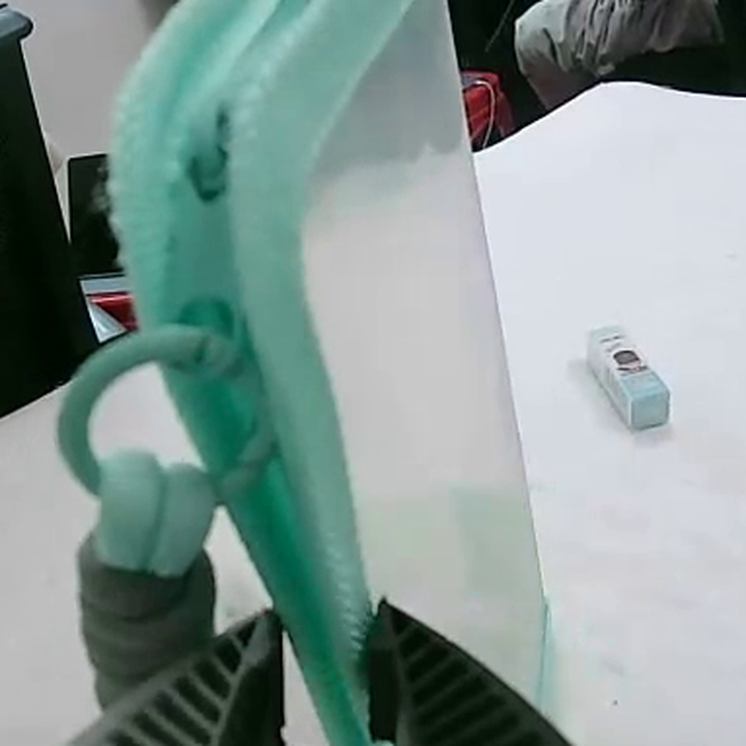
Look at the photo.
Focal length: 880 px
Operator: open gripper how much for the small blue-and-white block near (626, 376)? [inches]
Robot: 0.8 inches wide.
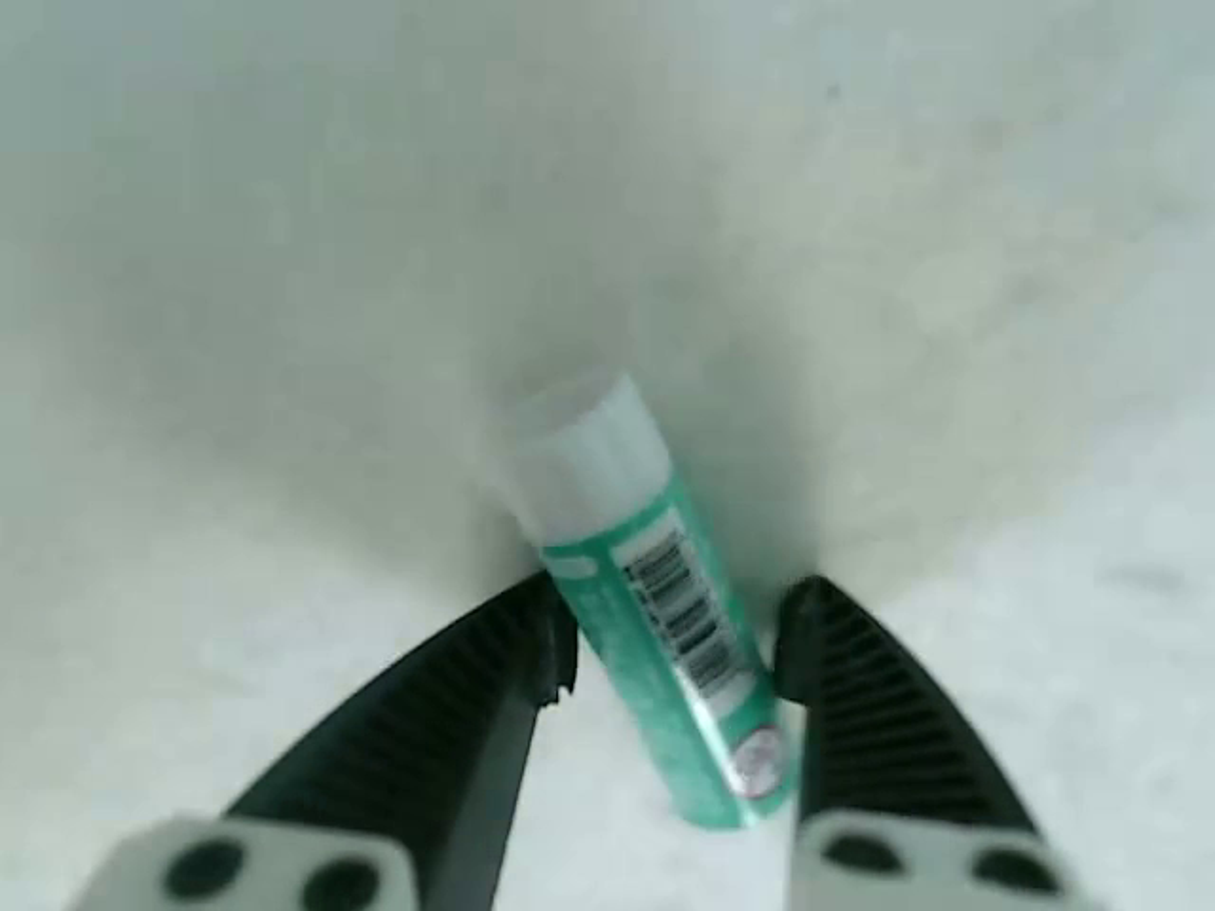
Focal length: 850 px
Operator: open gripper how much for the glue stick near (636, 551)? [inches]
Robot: 0.9 inches wide.
